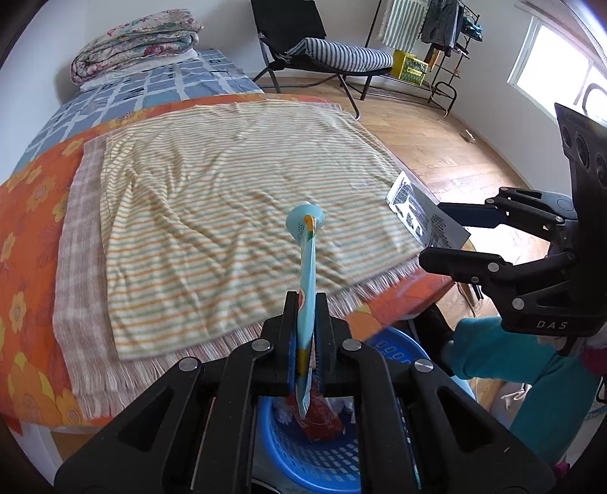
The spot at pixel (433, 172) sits 1.133 m from the camera.
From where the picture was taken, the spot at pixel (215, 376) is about 0.065 m away.
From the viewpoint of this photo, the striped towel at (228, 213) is 0.278 m away.
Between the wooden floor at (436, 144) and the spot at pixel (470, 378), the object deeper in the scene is the wooden floor at (436, 144).
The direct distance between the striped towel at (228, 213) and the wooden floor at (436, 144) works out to 1.688 m.
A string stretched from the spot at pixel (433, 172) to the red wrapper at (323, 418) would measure 1.265 m.
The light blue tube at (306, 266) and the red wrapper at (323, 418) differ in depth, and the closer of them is the light blue tube.
